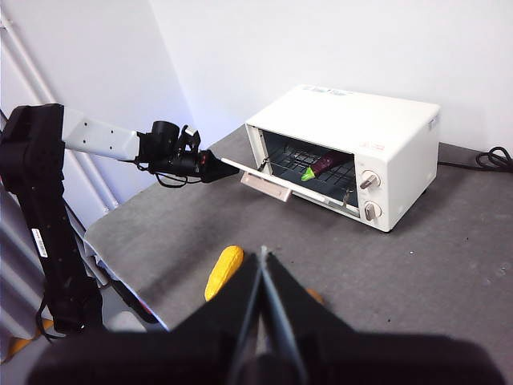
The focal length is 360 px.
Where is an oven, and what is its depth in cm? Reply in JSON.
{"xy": [377, 128], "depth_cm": 68.3}
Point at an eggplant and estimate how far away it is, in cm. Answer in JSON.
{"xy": [321, 167], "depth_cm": 73.9}
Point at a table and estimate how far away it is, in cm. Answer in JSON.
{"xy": [417, 265], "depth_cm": 67.4}
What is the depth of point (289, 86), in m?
1.157
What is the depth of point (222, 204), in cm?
93.4
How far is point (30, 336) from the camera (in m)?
1.629
